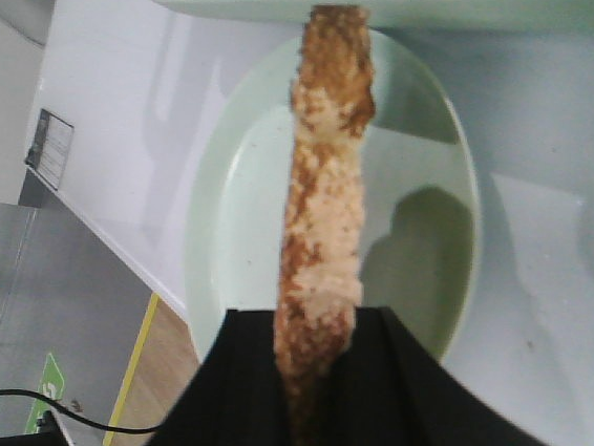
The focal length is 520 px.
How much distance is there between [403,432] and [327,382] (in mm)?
19

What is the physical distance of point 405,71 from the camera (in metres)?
0.21

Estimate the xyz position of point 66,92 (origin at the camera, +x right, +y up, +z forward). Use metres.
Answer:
(-0.246, 0.139, 0.554)

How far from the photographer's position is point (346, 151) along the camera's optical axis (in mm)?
95

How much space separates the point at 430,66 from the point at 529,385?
12.8 centimetres

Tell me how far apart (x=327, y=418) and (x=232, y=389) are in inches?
0.76

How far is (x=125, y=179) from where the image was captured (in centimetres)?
42.4

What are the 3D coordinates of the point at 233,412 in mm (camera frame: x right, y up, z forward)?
(-11, -32, 88)

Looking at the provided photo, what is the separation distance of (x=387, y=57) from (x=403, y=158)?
0.139 feet

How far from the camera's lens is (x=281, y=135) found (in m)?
0.27

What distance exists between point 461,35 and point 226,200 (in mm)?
158

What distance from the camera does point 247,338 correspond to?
10.6 centimetres

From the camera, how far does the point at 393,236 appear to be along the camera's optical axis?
0.21 m

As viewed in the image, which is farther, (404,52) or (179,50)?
(179,50)

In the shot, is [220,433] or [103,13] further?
[103,13]

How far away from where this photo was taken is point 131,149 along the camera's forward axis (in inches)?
16.63

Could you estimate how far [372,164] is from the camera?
0.743 ft

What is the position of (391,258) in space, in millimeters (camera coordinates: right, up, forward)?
(39, -15, 214)

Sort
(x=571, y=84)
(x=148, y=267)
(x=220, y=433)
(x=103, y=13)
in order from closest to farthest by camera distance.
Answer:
(x=220, y=433), (x=571, y=84), (x=148, y=267), (x=103, y=13)

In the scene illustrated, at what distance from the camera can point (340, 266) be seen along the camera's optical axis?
3.72 inches

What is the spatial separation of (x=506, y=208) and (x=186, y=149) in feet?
0.77

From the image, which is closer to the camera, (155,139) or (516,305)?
(516,305)

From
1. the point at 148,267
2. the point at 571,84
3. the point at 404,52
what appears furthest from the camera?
the point at 148,267
